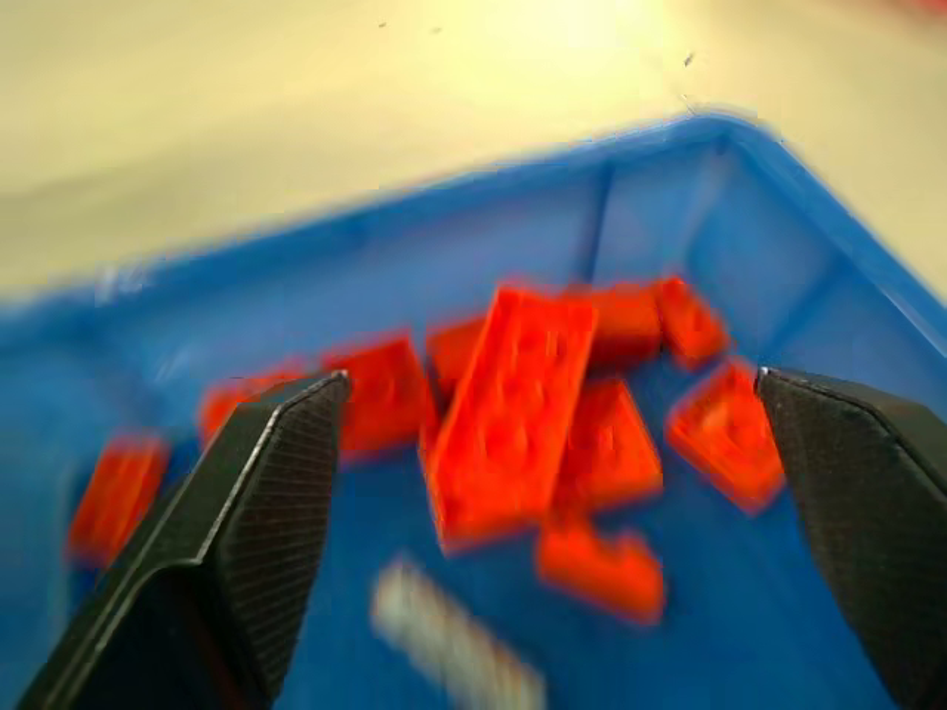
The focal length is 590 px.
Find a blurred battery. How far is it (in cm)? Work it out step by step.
Pixel: (446, 638)
Edge pixels: (431, 678), (478, 623)
Size in the image = √((478 - 431)² + (678 - 623)²) = 72 px
Real size ≈ 1.8 cm
Distance = focal length · real size / size in the image = 590 · 1.8 / 72 = 14.8 cm
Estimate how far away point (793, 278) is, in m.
0.160
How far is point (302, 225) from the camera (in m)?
0.151
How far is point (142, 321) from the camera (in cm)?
15.8
